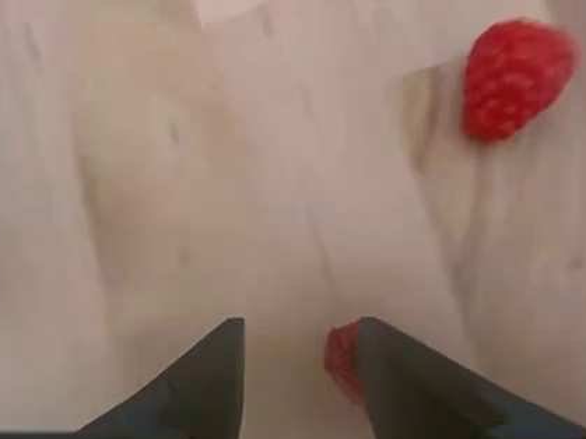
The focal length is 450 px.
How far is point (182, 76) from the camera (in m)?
0.132
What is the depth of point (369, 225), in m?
0.119
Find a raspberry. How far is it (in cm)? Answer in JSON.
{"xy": [515, 77], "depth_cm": 10.1}
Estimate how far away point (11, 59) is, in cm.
14.1
